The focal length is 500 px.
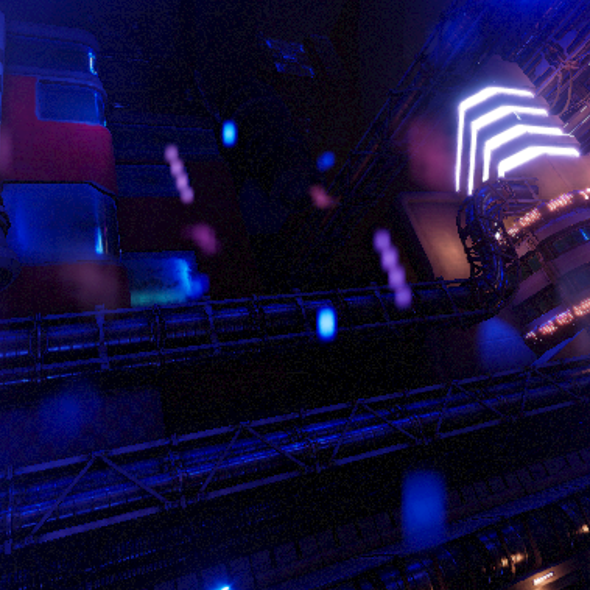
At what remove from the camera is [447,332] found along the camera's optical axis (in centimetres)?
3940

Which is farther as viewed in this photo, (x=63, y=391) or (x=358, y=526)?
(x=63, y=391)

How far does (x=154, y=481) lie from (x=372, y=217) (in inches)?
2303

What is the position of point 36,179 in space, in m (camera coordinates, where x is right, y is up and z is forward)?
(-14.44, 6.53, 26.39)

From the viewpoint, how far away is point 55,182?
26883mm

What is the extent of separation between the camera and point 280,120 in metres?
48.7

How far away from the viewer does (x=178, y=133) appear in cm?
4291

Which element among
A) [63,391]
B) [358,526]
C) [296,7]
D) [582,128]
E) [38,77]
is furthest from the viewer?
[296,7]

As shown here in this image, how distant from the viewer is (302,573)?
19054mm

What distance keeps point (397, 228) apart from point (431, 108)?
60.3ft

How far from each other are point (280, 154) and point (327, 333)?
25.2 meters

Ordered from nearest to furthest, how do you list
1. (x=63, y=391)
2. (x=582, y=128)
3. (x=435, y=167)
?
(x=63, y=391) → (x=435, y=167) → (x=582, y=128)

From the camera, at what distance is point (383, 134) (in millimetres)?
28431

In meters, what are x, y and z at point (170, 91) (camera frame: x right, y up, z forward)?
(-16.24, 26.72, 60.51)

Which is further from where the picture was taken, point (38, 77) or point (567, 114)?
point (567, 114)

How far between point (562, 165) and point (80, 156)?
3781 centimetres

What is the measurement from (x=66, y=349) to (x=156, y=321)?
3960mm

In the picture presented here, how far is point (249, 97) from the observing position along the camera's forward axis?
50384 millimetres

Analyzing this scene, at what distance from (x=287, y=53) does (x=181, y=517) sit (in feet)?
229

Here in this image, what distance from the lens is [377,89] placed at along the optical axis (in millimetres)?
71122

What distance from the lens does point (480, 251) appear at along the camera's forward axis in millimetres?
35691

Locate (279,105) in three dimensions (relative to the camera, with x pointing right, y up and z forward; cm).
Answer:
(-176, 2115, 5211)

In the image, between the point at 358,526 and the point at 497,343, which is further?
the point at 497,343
